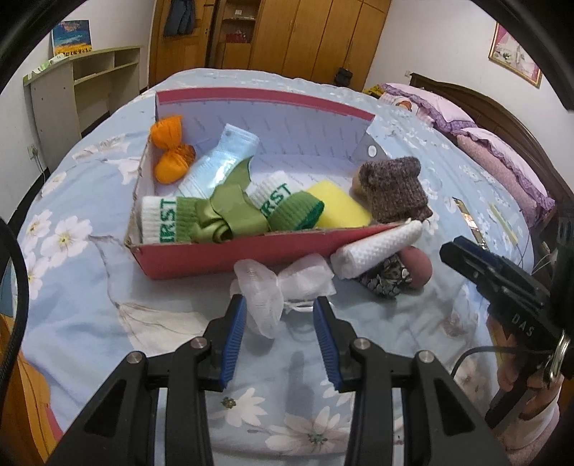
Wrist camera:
Q1. Does the camera see the spot at (350,68) from a shorter distance than the spot at (325,413)?
A: Yes B: No
A1. B

Q2. Does the camera see the spot at (365,393) from a shorter distance than the spot at (177,163)?
A: Yes B: No
A2. A

Q3. Does the camera see the spot at (93,214) from a shorter distance than the spot at (155,337)?
A: Yes B: No
A3. B

Q4. In the actual world, the spot at (325,413) is how far from the spot at (365,393)?
A: 94 mm B: 172 mm
A4. A

Q5. How far off is the spot at (331,289) from whoever took this picture?
A: 146 mm B: 89 mm
A5. A

Q6. Determine the distance from the spot at (155,337) to the spot at (350,68).
A: 1422 mm B: 3324 mm C: 930 mm D: 2175 mm
A6. B

Q7. Distance, the spot at (331,289) to the spot at (177,163)?
A: 1618 mm B: 183 mm C: 783 mm D: 379 mm
A7. B

